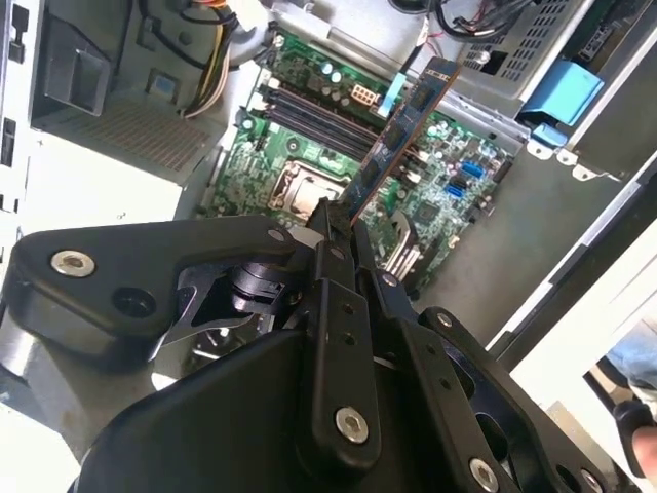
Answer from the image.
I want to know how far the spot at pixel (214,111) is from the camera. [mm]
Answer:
359 millimetres.
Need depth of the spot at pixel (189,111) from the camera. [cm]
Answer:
33.5 centimetres.
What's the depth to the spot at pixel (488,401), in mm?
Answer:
96 millimetres.
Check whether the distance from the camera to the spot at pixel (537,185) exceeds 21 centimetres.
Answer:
Yep.
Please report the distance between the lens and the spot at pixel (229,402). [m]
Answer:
0.064 metres.
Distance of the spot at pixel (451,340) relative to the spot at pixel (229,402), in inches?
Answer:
2.6 inches.
